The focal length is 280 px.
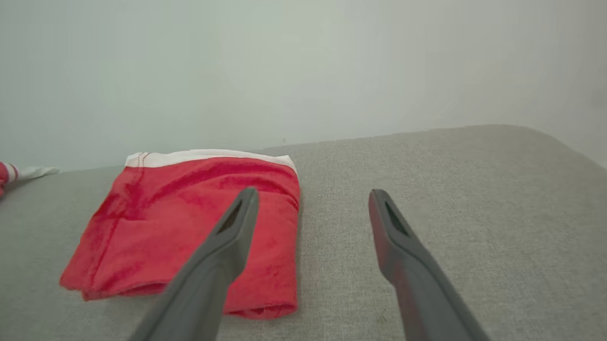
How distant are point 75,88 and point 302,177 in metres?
0.706

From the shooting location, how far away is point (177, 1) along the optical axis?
568mm

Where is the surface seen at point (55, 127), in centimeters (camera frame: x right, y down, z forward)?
(-67.6, -11.8, 77.3)

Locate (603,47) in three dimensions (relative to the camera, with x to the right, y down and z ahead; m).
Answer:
(0.632, -0.258, 0.524)

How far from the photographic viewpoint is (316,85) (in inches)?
24.96

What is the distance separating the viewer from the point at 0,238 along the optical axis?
0.334 metres

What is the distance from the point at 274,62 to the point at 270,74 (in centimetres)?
2.8

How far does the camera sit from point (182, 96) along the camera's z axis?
26.84 inches

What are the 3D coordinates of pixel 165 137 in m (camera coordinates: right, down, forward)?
(-0.363, -0.087, 0.750)

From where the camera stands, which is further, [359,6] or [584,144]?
[584,144]

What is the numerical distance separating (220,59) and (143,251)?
519mm

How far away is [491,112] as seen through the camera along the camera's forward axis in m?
0.629

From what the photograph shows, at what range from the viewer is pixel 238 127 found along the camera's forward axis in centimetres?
71.3

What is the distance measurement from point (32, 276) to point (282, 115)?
1.696 feet

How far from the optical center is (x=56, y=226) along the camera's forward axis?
0.331 meters

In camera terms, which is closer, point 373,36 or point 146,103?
point 373,36

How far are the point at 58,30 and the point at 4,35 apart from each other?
153 mm

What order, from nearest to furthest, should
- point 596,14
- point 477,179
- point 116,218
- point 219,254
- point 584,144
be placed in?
point 219,254 < point 116,218 < point 477,179 < point 596,14 < point 584,144

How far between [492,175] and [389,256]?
0.276 meters

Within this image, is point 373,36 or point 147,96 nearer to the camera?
point 373,36

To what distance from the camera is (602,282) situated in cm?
17.7

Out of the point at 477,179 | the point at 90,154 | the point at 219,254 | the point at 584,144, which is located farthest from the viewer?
the point at 90,154

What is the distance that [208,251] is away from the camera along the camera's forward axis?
0.264 ft
